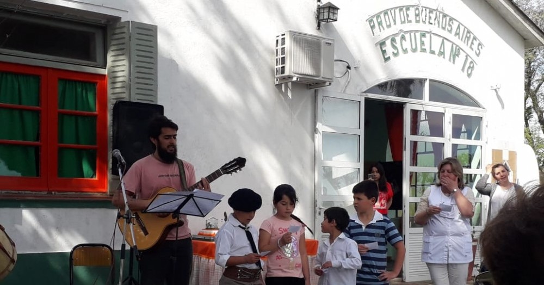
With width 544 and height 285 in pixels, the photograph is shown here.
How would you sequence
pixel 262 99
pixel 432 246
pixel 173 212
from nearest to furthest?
pixel 173 212
pixel 432 246
pixel 262 99

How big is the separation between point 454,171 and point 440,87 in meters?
4.39

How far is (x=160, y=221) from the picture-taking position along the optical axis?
5.60 metres

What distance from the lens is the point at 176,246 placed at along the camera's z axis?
5.56m

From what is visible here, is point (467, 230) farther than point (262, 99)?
No

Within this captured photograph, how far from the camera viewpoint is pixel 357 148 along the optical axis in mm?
9336

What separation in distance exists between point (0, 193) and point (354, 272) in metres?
3.35

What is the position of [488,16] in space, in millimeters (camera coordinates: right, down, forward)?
(3518, -2057, 11164)

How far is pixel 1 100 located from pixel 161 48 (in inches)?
67.7

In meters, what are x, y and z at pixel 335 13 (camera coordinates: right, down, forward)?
(0.82, -1.67, 8.86)

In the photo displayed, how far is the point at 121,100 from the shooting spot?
270 inches

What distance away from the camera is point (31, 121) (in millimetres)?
6703

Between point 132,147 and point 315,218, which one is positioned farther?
point 315,218

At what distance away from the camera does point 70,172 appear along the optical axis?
22.7 feet

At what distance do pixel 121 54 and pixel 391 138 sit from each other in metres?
5.08

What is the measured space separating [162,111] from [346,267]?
2.77 metres

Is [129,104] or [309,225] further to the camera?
[309,225]

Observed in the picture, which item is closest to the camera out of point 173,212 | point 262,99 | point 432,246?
point 173,212

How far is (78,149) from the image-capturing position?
274 inches

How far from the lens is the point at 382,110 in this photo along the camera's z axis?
38.5ft

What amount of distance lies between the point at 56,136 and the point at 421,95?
5.63m

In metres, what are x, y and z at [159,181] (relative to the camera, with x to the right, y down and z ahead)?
(-0.94, 0.33, 5.73)

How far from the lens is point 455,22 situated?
10.7 metres
